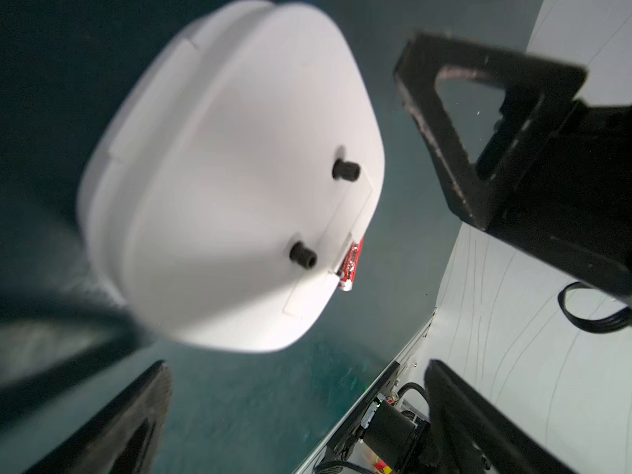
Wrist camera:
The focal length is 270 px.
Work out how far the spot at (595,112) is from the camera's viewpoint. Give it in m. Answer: The spot at (595,112) sits about 0.106 m away.
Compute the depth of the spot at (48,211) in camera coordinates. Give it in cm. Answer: Somewhere near 6.2 cm.
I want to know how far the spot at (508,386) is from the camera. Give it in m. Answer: Estimated at 0.559 m.
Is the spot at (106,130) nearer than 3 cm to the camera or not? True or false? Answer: False.
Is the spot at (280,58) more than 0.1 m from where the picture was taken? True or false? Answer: False.
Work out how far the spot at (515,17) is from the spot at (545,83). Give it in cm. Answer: Straight line: 32.5 cm.
